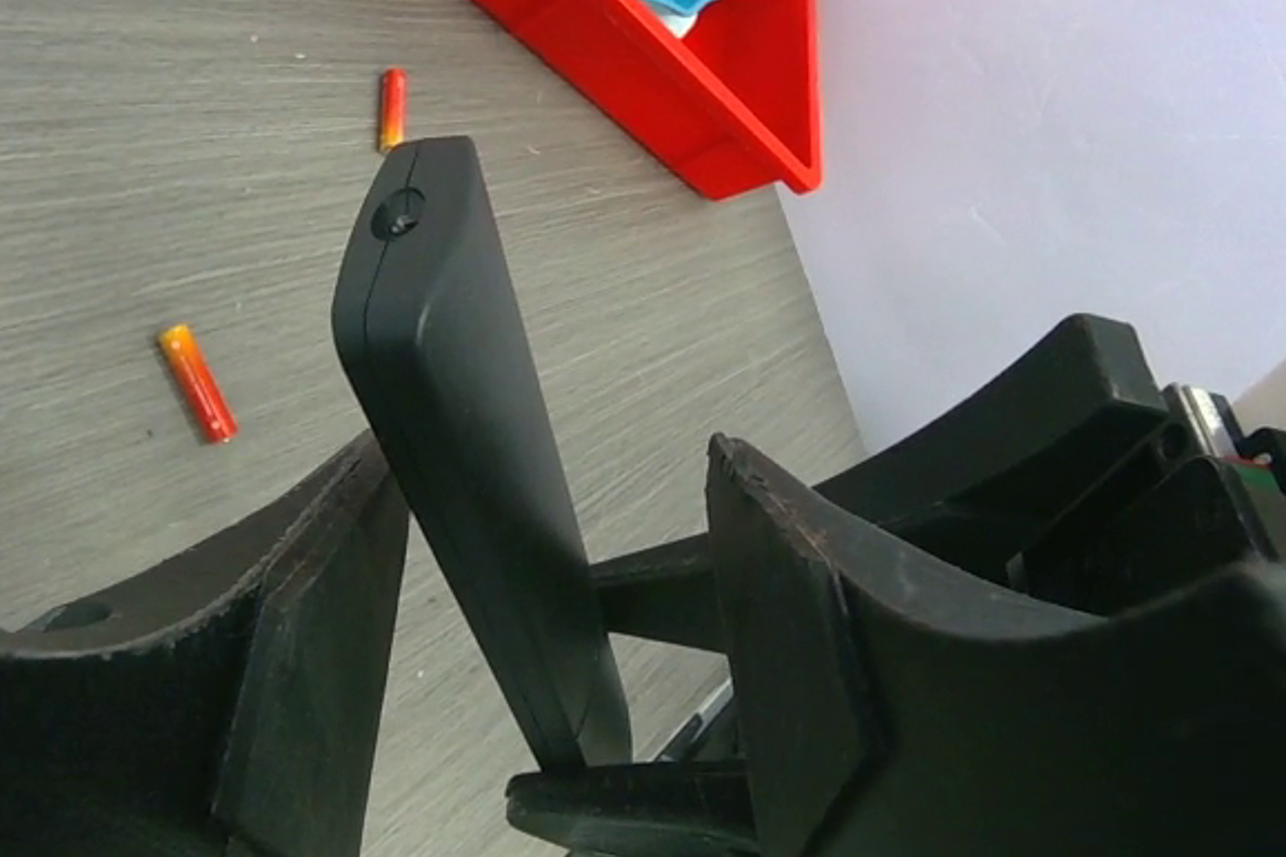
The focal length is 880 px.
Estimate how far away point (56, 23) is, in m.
0.304
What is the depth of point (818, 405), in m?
0.662
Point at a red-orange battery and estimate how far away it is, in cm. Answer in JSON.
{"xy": [178, 343], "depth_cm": 30.0}
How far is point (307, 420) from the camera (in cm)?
33.8
